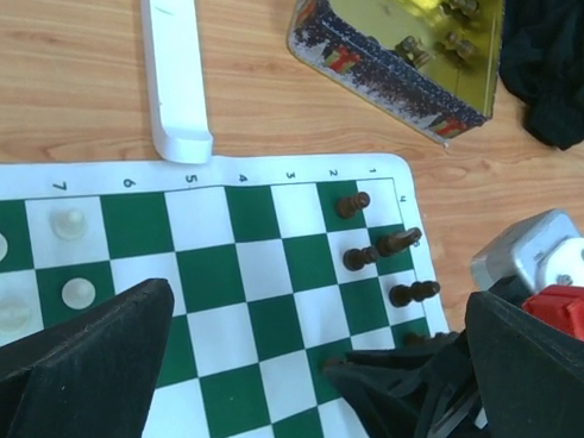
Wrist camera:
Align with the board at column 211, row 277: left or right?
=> Left
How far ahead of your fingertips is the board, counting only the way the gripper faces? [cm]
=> 10 cm
